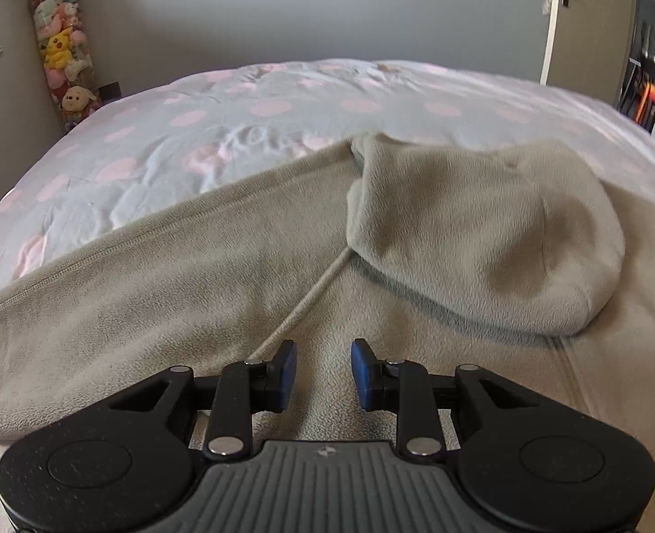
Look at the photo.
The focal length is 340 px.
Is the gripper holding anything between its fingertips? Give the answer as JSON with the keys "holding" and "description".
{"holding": null, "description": "The fingers are open and nothing is held between them."}
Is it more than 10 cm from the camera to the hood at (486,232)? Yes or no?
yes
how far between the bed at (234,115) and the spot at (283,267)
38.1 cm
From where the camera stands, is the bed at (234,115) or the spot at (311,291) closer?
the spot at (311,291)
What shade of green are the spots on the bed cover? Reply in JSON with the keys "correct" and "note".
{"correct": false, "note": "The spots on the bed cover are pink, not green."}
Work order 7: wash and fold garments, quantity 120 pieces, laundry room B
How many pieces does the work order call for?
120 pieces
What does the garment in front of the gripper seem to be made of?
It looks like a soft, fuzzy fleece fabric.
